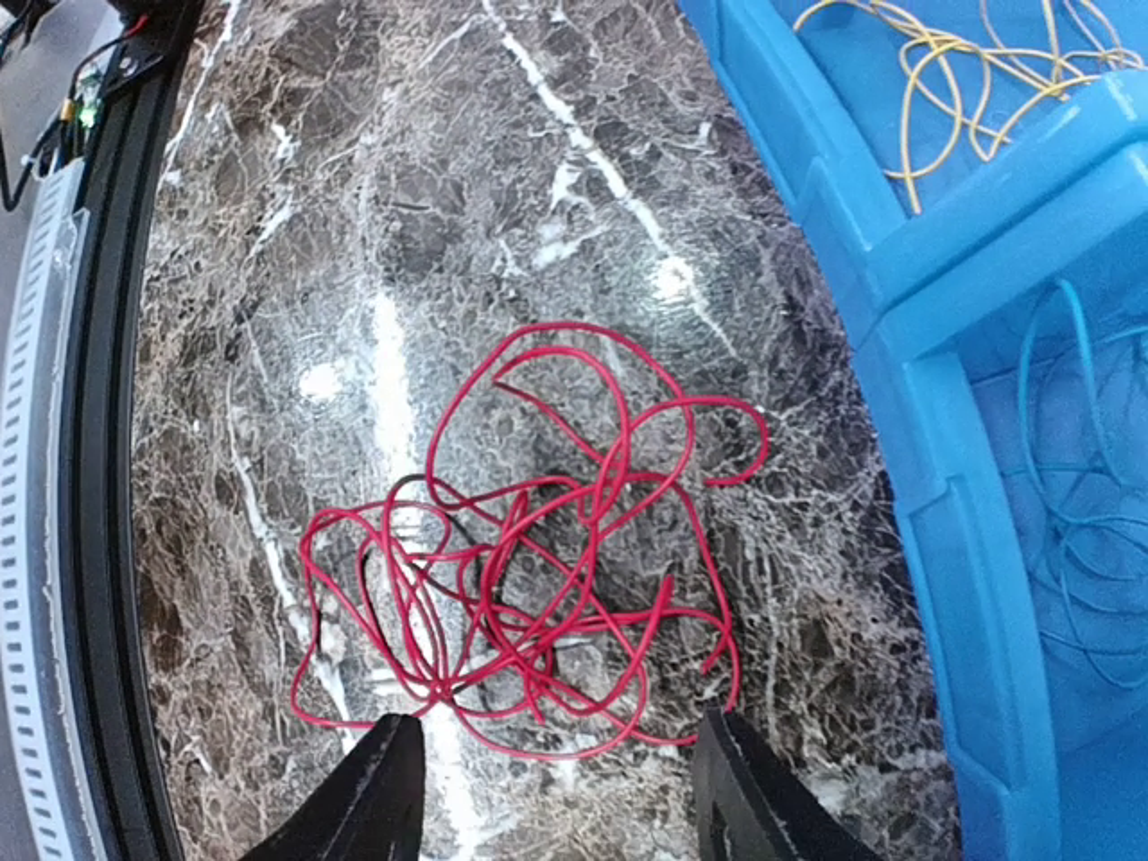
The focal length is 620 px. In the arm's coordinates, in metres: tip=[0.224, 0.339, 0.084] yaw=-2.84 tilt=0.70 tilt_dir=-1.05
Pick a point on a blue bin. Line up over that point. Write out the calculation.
Blue bin: at (939, 291)
Where the gripper would land: (608, 673)
Offset right in the image ≈ 0.077 m
Offset up in the image ≈ 0.081 m
Image right, in the arm's axes = (cos(yaw), sin(yaw)) = (cos(-2.84), sin(-2.84)) = (-0.955, -0.297)
Image up, in the arm's axes = (-sin(yaw), cos(yaw)) = (0.297, -0.955)
Move = offset right × image right + offset up × image up = 0.077 × (-0.955, -0.297) + 0.081 × (0.297, -0.955) = (-0.049, -0.100) m
New position = tip + move = (0.224, 0.339) + (-0.049, -0.100) = (0.175, 0.239) m
Distance to move = √((-0.049)² + (-0.100)²) = 0.111 m
Lined up before moving (within 0.02 m)? 0.111 ≥ 0.02, so no
